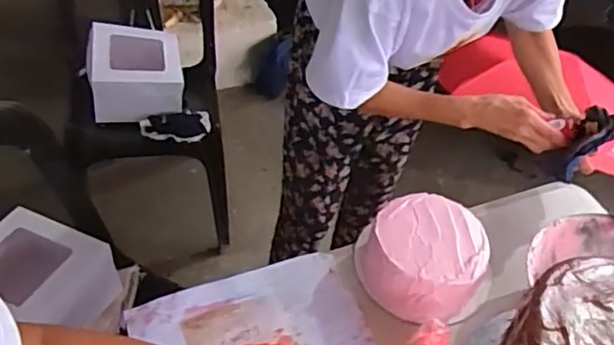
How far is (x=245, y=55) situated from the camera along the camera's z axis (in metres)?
2.406

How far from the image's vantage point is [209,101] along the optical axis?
6.039 feet

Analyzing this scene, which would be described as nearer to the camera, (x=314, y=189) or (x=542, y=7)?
(x=542, y=7)

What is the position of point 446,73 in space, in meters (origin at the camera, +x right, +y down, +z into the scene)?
(0.434, -0.308, 1.921)

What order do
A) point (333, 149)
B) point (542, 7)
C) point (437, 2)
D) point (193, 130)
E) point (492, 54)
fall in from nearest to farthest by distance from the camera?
point (437, 2)
point (542, 7)
point (333, 149)
point (193, 130)
point (492, 54)

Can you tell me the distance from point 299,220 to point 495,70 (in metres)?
0.896

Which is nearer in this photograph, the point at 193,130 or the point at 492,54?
the point at 193,130

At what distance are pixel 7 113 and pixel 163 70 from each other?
1.739 ft

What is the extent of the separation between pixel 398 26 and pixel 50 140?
71.5 cm

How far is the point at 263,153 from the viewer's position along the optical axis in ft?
7.370

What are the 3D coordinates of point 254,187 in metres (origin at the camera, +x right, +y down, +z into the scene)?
(-0.184, 0.052, 2.155)

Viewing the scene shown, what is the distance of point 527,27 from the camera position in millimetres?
1064

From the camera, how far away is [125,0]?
192.7 centimetres

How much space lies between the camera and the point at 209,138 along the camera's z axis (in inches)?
66.14

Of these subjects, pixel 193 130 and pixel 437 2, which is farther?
pixel 193 130

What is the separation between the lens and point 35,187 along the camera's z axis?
118.3 cm

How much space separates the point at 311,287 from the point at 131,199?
59.97 inches

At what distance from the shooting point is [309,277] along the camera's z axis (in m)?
0.868

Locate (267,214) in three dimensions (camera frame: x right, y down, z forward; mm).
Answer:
(-132, 140, 2028)

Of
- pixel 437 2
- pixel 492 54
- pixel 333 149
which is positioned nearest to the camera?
pixel 437 2

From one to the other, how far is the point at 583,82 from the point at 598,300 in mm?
1882

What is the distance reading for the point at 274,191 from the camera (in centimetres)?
211.4

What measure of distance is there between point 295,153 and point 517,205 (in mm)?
461
